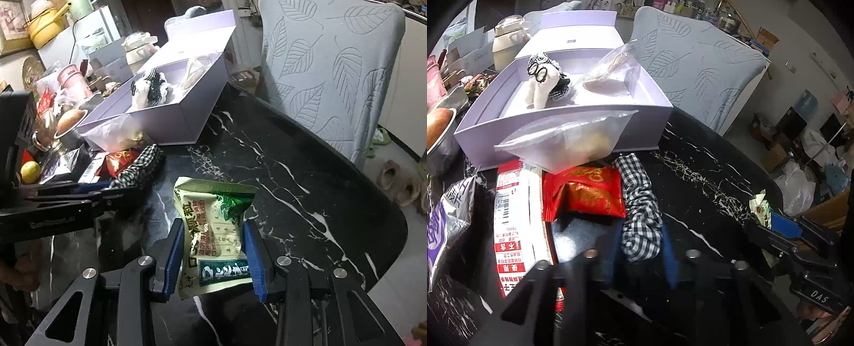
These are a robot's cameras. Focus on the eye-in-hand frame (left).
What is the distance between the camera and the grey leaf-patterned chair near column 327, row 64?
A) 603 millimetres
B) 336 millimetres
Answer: B) 336 millimetres
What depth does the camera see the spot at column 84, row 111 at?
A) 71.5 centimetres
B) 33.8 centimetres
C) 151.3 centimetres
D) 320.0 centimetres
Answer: B) 33.8 centimetres
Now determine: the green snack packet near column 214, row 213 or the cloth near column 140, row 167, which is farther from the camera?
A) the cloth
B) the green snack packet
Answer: A) the cloth
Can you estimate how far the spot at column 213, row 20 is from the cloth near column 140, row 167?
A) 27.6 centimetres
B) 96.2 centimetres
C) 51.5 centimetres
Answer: C) 51.5 centimetres
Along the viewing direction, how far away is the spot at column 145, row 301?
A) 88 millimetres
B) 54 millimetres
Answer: B) 54 millimetres
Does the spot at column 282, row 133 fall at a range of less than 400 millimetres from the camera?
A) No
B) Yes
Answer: B) Yes
